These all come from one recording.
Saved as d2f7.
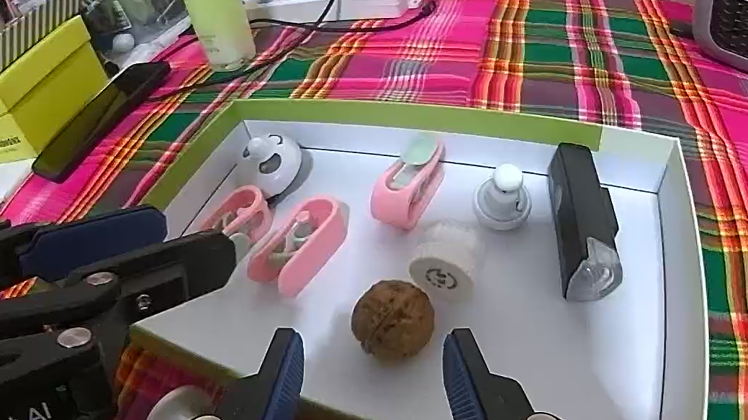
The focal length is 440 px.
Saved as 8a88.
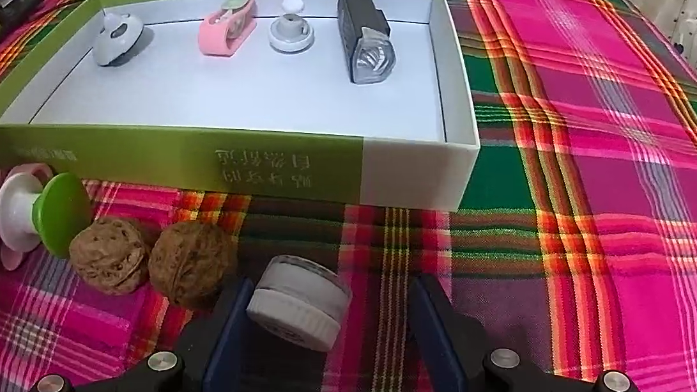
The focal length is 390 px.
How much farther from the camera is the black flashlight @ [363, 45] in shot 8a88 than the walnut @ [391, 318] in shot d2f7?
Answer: 26 millimetres.
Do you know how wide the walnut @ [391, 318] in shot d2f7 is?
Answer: About 29 millimetres.
